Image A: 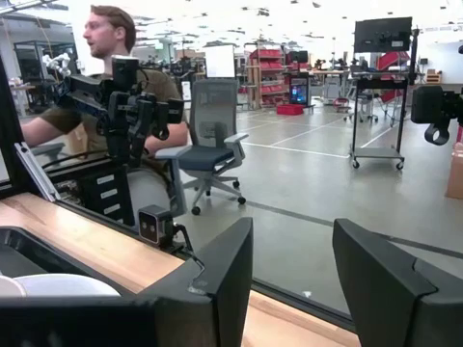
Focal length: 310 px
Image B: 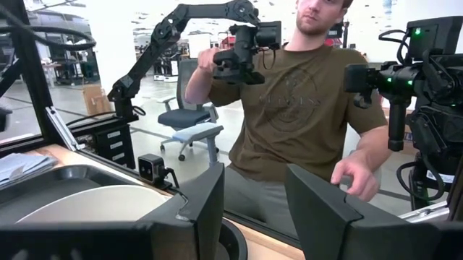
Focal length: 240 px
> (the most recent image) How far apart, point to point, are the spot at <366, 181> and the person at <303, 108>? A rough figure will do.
25 cm
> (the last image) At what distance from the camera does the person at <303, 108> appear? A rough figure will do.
64 cm
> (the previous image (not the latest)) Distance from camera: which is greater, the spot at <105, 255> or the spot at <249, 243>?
The spot at <105, 255>
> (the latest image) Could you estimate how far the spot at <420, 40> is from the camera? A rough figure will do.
35 cm
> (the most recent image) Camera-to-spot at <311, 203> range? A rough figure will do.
8 cm
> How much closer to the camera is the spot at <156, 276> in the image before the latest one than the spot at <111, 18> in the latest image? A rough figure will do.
297 cm
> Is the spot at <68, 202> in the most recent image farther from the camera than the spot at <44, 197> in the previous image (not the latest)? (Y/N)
N
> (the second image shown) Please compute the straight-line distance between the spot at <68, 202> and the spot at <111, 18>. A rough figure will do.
387 cm
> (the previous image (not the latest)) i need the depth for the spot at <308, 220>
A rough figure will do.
216 cm
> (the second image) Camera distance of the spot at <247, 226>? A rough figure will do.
35 cm
